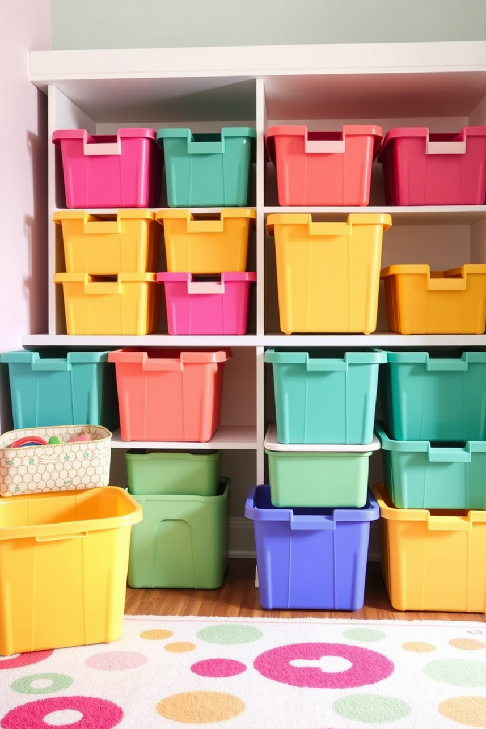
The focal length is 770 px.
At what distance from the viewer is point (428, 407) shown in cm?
262

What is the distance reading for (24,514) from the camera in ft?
8.08

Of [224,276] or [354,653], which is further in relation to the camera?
[224,276]

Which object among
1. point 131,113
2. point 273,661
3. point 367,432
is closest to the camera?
point 273,661

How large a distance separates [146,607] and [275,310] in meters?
1.27

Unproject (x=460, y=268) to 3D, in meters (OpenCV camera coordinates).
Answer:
(0.76, -0.33, 2.65)

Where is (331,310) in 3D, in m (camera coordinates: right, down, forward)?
(0.30, -0.18, 2.61)

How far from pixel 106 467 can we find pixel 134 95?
137 centimetres

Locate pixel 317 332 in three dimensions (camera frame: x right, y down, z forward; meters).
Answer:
(0.26, -0.11, 2.69)

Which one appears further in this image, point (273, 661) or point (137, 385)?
point (137, 385)

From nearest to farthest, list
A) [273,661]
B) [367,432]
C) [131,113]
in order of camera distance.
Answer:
[273,661] < [367,432] < [131,113]

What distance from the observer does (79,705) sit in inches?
74.2

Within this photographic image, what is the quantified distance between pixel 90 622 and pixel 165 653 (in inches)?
9.2

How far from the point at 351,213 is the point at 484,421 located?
85 centimetres

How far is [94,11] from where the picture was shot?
3.05 m

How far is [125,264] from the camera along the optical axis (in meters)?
2.73

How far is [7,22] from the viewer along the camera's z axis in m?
2.56

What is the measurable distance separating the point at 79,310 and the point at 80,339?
11cm

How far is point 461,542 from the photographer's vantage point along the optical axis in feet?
8.21

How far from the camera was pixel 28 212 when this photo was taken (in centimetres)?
277

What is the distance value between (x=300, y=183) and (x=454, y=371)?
83 centimetres

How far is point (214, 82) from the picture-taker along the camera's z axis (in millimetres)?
2696

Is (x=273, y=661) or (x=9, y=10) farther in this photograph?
(x=9, y=10)
